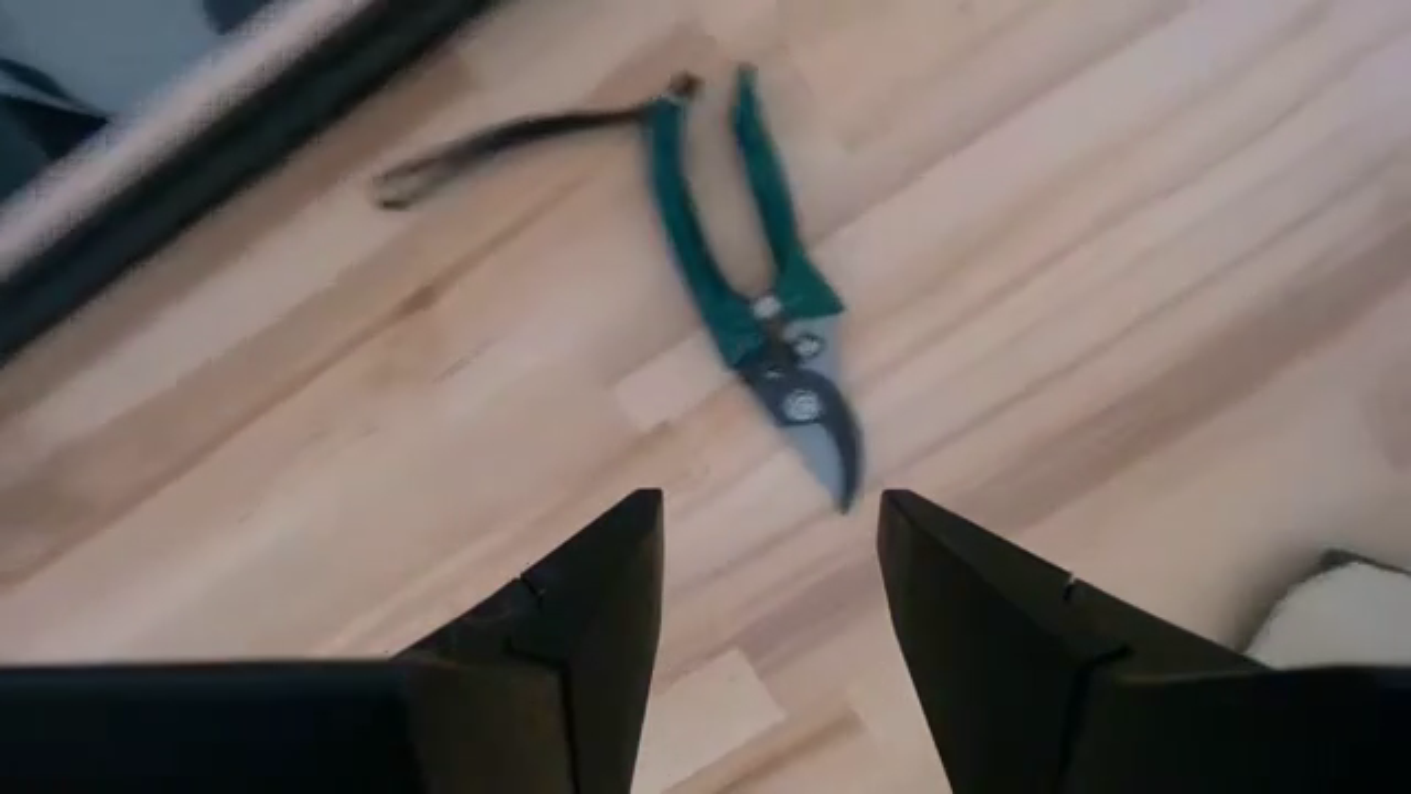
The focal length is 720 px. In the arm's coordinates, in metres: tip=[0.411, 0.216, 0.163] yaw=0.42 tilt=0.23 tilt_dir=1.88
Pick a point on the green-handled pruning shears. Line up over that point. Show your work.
Green-handled pruning shears: pixel (803, 406)
Where the gripper would land: (728, 400)
Error right in the image ≈ 0.028 m
Error up in the image ≈ -0.001 m
Image right, in the arm's axes = (cos(yaw), sin(yaw)) = (cos(0.42), sin(0.42)) = (0.913, 0.408)
Image up, in the arm's axes = (-sin(yaw), cos(yaw)) = (-0.408, 0.913)
Move = error right * image right + error up * image up = 0.028 * (0.913, 0.408) + (-0.001) * (-0.408, 0.913) = (0.026, 0.011) m
Target = tip + move = (0.411, 0.216) + (0.026, 0.011) = (0.437, 0.227) m
Length of the move = sqrt(0.026^2 + 0.011^2) = 0.028 m
Lined up to begin with (within 0.02 m)? 0.028 >= 0.02, so no
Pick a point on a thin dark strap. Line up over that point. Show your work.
Thin dark strap: pixel (530, 129)
Where the gripper would land: (728, 400)
Error right in the image ≈ -0.071 m
Error up in the image ≈ 0.099 m
Image right, in the arm's axes = (cos(yaw), sin(yaw)) = (cos(0.42), sin(0.42)) = (0.913, 0.408)
Image up, in the arm's axes = (-sin(yaw), cos(yaw)) = (-0.408, 0.913)
Move = error right * image right + error up * image up = -0.071 * (0.913, 0.408) + 0.099 * (-0.408, 0.913) = (-0.105, 0.061) m
Target = tip + move = (0.411, 0.216) + (-0.105, 0.061) = (0.306, 0.277) m
Length of the move = sqrt((-0.105)^2 + 0.061^2) = 0.121 m
Lined up to begin with (within 0.02 m)? 0.121 >= 0.02, so no
